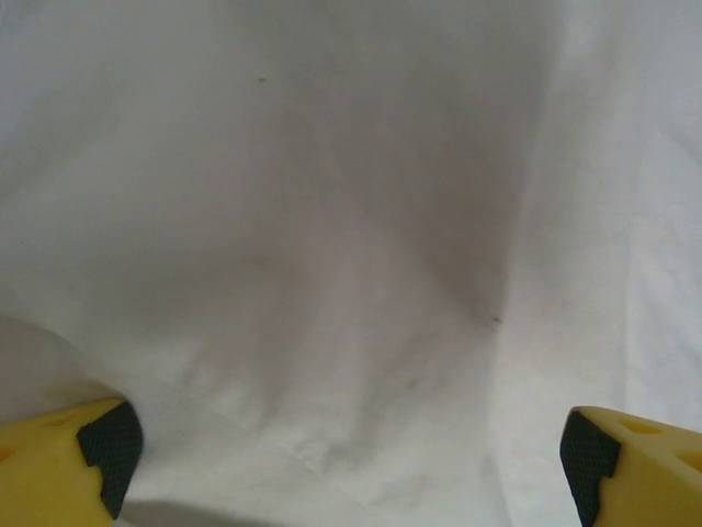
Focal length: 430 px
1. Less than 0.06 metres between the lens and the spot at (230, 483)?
no
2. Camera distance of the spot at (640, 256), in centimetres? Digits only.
15.4
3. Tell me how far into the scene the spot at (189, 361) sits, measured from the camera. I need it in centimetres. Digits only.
9.7
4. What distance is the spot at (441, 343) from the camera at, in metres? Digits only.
0.125
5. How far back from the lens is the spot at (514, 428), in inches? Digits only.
5.7
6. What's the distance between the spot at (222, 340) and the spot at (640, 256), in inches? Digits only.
5.8
